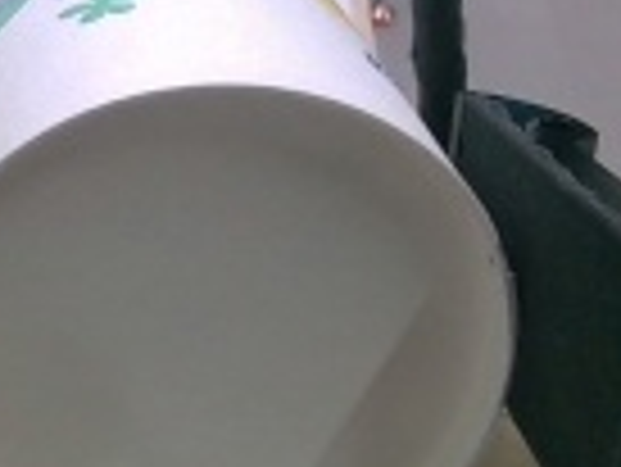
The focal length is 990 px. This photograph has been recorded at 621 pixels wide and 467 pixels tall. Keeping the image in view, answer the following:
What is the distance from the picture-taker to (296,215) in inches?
3.13

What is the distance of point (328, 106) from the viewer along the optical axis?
0.075 m

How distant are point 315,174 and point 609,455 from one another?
0.103ft

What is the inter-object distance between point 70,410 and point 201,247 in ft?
0.061

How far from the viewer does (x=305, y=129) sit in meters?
0.075

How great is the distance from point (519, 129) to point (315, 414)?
3.5 cm

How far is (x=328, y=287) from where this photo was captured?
0.083 metres

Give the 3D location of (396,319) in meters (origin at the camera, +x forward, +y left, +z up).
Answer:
(0.086, -0.007, -0.007)

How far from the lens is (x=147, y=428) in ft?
0.279

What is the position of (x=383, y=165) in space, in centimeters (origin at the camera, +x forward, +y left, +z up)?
(7.9, -0.5, 0.5)

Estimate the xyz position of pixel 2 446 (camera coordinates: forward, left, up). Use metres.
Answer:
(0.083, 0.027, -0.018)

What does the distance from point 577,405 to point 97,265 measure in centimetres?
4.0

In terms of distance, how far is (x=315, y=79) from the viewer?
77mm

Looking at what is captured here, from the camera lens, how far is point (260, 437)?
88 millimetres

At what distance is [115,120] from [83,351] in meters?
0.021

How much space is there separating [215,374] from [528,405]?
0.029m

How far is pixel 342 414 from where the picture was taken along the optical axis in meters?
0.088

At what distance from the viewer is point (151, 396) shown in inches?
3.30
